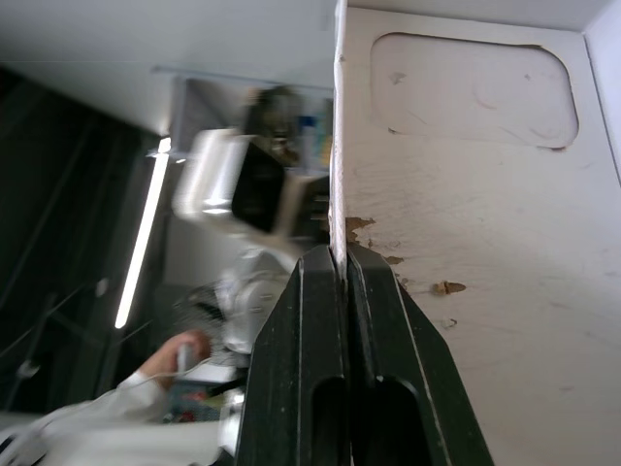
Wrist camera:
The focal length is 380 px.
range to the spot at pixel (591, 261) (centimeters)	13
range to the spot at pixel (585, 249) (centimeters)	13
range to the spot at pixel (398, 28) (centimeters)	16
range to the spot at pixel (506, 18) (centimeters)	17
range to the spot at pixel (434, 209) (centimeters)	13
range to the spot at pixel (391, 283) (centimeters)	7
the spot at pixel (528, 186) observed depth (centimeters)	14
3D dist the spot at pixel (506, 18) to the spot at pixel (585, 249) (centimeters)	11
